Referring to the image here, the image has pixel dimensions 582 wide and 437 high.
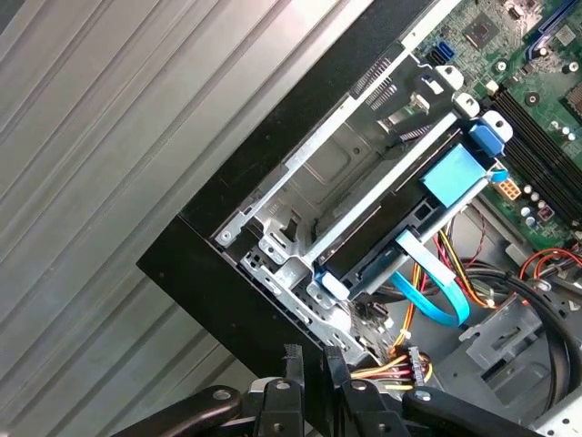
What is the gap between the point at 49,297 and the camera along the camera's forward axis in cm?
37.7

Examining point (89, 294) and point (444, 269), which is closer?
point (444, 269)

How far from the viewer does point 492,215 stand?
1.083 ft

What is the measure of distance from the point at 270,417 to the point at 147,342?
1.085 ft

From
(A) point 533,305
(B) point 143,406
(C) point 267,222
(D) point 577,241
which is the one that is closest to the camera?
(C) point 267,222

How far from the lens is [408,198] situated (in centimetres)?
18.8

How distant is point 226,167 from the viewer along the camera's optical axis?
0.169 meters

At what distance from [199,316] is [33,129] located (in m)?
0.301

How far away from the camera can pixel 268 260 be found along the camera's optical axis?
194 mm

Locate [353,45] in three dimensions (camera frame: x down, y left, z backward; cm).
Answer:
(-7.8, -2.8, -15.8)

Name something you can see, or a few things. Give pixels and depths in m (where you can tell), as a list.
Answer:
- dark flat slab [368, 235]: 0.192 m
- light-blue flat cable [460, 302]

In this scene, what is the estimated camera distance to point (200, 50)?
1.085 ft

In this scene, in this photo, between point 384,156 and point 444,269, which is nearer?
point 444,269

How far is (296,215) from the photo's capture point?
340mm

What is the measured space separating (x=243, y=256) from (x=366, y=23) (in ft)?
0.399

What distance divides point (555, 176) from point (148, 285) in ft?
1.298

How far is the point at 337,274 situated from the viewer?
0.646 feet

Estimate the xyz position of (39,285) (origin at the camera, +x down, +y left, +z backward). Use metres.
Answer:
(0.065, 0.265, -0.375)
